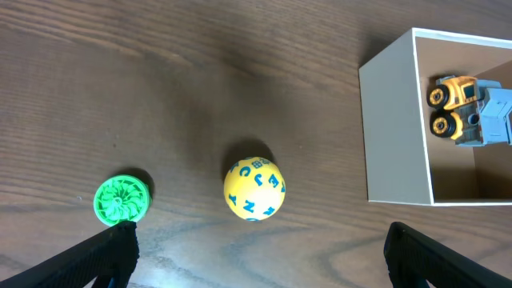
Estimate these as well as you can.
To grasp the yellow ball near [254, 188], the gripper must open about 2.4 in.
